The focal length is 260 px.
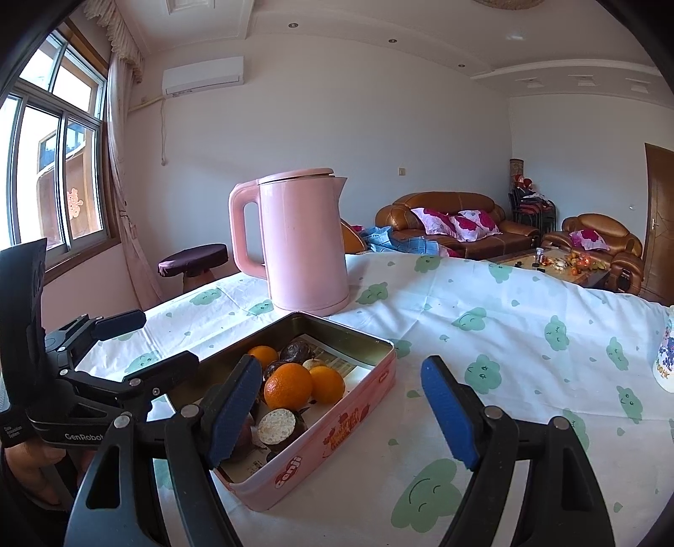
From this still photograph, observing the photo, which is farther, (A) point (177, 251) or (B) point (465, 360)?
(A) point (177, 251)

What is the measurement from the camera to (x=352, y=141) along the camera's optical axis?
2389mm

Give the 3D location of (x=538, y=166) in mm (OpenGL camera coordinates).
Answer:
(3223, 2012, -2915)

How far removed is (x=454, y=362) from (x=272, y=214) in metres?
0.32

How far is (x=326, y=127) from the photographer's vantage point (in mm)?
2243

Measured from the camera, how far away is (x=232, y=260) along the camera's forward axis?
7.514ft

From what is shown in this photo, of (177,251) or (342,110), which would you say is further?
(342,110)

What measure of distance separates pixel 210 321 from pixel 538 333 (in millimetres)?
529

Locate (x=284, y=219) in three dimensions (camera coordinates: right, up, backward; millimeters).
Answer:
(-82, 104, -363)

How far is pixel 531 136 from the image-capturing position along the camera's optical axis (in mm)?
2806

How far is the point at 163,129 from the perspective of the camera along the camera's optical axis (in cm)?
162.4

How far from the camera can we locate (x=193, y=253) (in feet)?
6.12

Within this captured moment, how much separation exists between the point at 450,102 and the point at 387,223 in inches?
85.00

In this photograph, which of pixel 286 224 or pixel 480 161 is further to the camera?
pixel 480 161

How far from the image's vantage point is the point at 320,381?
0.23m

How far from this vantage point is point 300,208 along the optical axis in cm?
35.5

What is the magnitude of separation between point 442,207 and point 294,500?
3.02m

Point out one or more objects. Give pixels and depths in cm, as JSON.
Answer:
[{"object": "tall pink kettle", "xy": [303, 244], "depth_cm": 37.7}, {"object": "cloud-patterned tablecloth", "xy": [527, 320], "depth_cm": 31.8}, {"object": "pink rectangular tin", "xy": [337, 425], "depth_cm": 18.3}]
